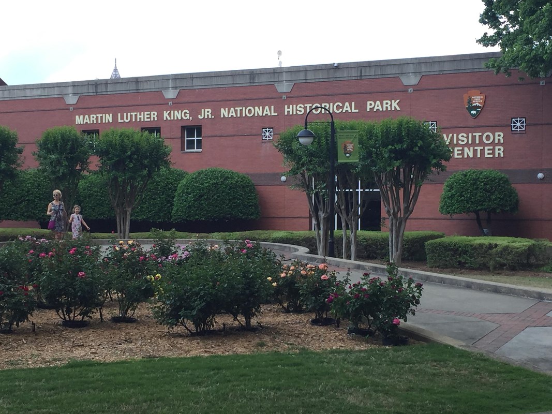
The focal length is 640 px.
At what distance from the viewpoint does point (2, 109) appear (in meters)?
31.9

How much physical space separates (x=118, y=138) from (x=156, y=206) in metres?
4.05

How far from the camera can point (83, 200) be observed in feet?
91.7

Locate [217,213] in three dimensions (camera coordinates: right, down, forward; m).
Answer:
(-2.34, 0.26, 25.69)

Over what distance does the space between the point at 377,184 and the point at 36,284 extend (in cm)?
1074

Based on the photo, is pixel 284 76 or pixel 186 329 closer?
pixel 186 329

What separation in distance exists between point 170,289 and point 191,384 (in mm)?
2175

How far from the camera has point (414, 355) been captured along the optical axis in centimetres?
734

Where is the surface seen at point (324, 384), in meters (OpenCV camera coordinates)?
(0.46, 1.68, 6.08)

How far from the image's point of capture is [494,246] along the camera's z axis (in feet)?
54.0

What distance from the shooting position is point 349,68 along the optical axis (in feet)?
88.4

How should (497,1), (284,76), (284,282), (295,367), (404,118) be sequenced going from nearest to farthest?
(295,367), (284,282), (404,118), (497,1), (284,76)

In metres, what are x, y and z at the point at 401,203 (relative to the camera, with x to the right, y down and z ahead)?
(4.92, -0.13, 25.11)

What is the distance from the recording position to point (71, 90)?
30984 millimetres

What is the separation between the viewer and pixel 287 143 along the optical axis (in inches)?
760

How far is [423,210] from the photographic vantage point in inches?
1015

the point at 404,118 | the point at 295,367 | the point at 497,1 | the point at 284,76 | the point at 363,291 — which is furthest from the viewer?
the point at 284,76

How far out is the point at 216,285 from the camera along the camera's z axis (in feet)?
26.4

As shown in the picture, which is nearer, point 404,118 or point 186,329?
point 186,329

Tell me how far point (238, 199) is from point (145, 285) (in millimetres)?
17270

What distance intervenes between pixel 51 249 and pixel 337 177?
32.8 feet

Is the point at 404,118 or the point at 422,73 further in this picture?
the point at 422,73

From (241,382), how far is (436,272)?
11.5 meters
